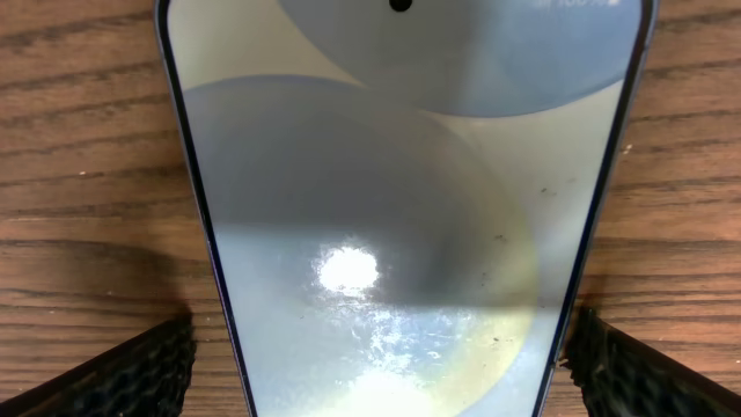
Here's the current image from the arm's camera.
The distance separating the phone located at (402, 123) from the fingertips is 58 mm.
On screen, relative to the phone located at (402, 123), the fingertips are lower.
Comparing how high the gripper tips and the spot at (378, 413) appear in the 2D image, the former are higher.
